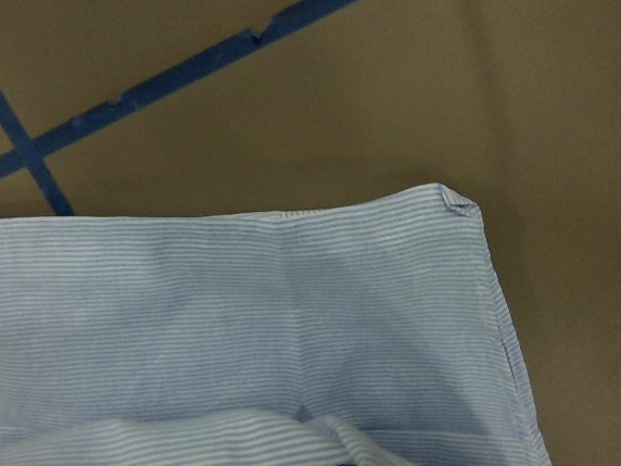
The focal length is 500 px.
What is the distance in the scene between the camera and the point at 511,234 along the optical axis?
22.9 cm

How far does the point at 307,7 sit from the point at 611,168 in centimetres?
14.8

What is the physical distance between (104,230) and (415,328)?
15.1 centimetres

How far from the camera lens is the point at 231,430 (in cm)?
19.5

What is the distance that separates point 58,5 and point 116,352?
0.163m

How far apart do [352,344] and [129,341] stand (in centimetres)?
11.0

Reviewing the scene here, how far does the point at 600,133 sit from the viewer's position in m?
0.212

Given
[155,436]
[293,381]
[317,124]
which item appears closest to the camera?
[155,436]

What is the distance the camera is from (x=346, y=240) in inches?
8.95

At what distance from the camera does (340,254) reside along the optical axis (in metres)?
0.230

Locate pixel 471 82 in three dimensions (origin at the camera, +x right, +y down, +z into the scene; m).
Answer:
(0.068, -0.064, 0.211)

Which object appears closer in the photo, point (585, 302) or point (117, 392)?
point (585, 302)

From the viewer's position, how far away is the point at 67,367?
26.0cm

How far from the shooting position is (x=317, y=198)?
0.769 ft

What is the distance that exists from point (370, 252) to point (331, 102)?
0.069 m

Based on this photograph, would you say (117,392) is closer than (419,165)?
No

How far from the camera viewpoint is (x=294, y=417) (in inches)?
9.93

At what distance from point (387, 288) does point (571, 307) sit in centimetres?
8.9

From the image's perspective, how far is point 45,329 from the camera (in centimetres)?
25.5

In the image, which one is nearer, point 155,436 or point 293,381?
point 155,436

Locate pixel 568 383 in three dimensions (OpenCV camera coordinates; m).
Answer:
(0.130, 0.076, 0.251)

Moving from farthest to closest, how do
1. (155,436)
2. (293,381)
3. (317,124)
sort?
(293,381) > (317,124) > (155,436)

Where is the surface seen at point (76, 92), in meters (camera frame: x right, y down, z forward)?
(-0.107, -0.064, 0.230)
